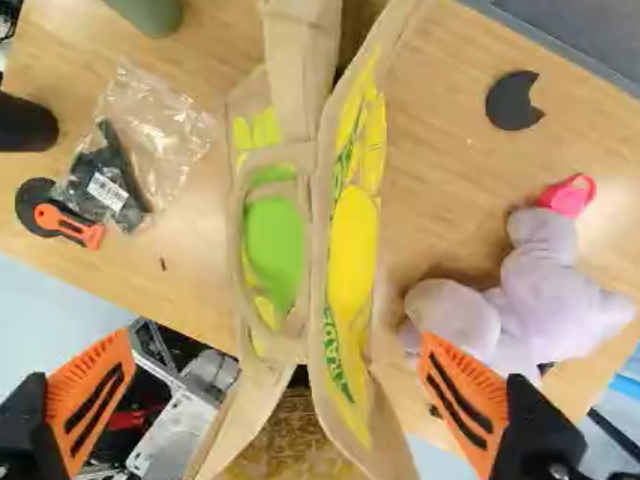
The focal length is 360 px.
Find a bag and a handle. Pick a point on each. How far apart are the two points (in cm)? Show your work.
Bag: at (302, 461), depth ≈ 36.4 cm
Handle: at (78, 231), depth ≈ 54.7 cm
Offset across the image ≈ 41.2 cm
Depth offset = 54.7 - 36.4 = 18.3 cm
Distance = √(offset across the image² + depth offset²) = √(41.2² + 18.3²) = 45.1 cm
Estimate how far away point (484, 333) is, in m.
0.402
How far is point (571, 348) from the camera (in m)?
0.436
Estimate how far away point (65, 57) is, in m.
0.500
